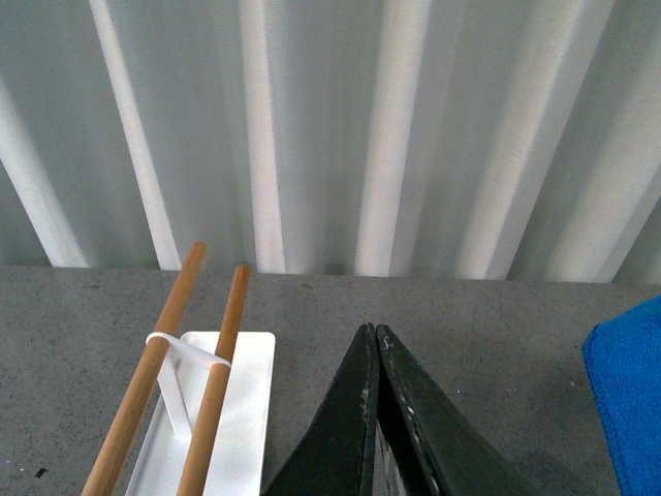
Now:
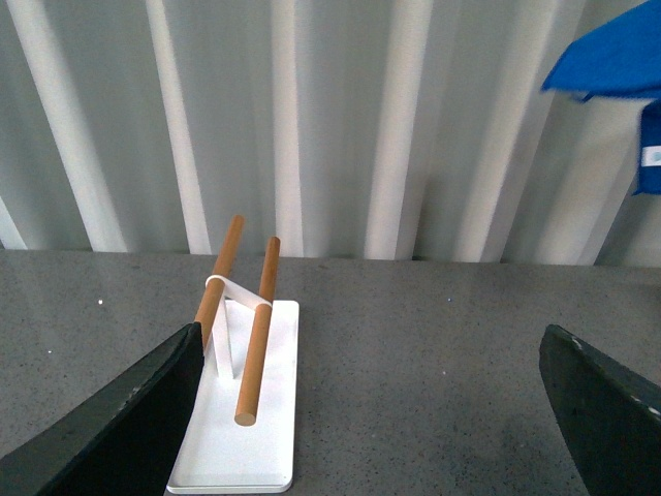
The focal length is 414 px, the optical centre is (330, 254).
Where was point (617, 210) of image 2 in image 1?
[643, 224]
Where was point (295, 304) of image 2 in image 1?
[271, 336]
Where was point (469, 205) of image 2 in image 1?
[473, 216]
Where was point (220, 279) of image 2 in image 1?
[163, 337]
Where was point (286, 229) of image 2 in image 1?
[265, 243]
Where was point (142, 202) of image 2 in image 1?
[102, 211]
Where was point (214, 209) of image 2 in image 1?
[182, 221]
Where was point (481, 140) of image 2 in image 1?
[489, 144]
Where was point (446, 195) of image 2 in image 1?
[448, 206]
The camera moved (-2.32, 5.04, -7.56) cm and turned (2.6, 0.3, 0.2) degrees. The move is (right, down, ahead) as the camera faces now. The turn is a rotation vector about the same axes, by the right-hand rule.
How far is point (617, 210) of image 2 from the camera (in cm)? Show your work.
Match in image 1: (643, 224)
Lens distortion: small
Corrected for the turn = (643, 224) rotated by (-2.6, -0.3, -0.2) degrees = (639, 242)
Shift in y = 242 - 210 = 32 px
Pixels from centre = 242 - 254 = -12 px
Depth = (focal length * move down - pixels from centre * move ahead) / shift = (414 * 5.04 - (-12) * (-7.56)) / 32 = (2086.56 - 90.72) / 32 = 1995.84 / 32 = 62.4 cm
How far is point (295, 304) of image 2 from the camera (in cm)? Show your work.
Match in image 1: (271, 336)
Lens distortion: small
Corrected for the turn = (271, 336) rotated by (-2.6, -0.3, -0.2) degrees = (268, 356)
Shift in y = 356 - 304 = 52 px
Pixels from centre = 356 - 254 = 102 px
Depth = (focal length * move down - pixels from centre * move ahead) / shift = (414 * 5.04 - 102 * (-7.56)) / 52 = (2086.56 - (-771.12)) / 52 = 2857.68 / 52 = 55.0 cm
